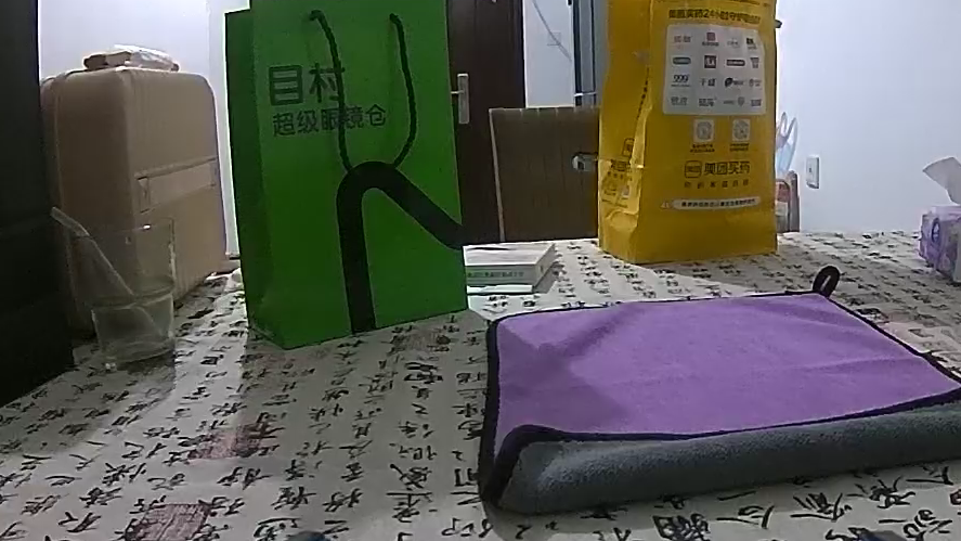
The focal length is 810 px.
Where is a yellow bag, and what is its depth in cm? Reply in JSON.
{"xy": [689, 94], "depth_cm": 79.6}
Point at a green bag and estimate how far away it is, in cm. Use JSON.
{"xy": [340, 85], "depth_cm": 57.6}
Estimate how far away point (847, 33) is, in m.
1.928
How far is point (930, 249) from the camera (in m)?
0.807
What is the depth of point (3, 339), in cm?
46.5
